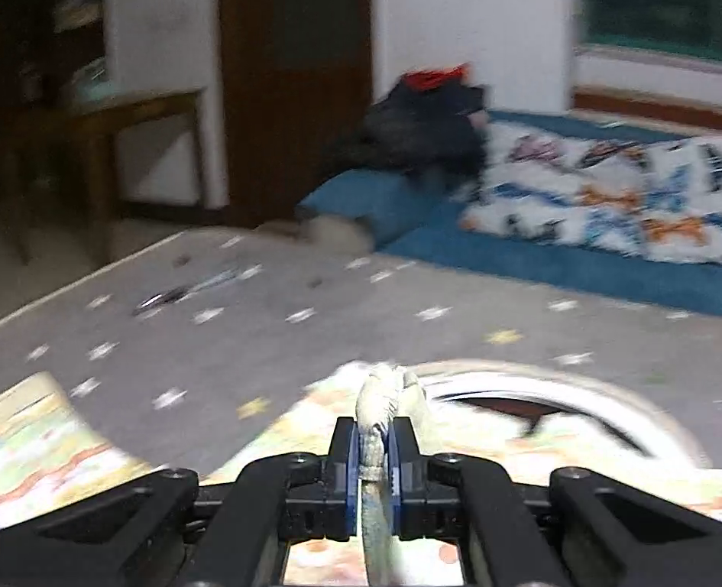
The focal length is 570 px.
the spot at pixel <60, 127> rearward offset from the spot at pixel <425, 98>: 0.29 meters
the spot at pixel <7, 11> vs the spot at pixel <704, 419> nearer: The spot at pixel <704, 419>
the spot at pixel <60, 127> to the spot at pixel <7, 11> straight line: 2.03 meters
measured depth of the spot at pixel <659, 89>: 2.12 meters
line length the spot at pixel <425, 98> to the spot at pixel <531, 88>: 0.45 meters
